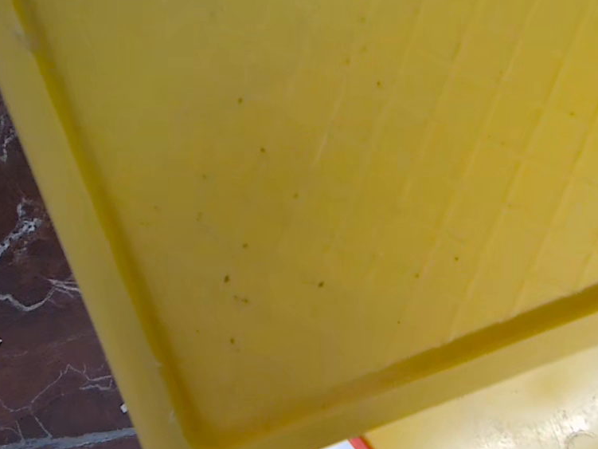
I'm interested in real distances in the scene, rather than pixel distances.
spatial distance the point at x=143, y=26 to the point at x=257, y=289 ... 2.3 inches
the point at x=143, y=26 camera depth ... 4.8 inches
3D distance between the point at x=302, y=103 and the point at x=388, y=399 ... 2.4 inches
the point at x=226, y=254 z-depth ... 4.7 inches
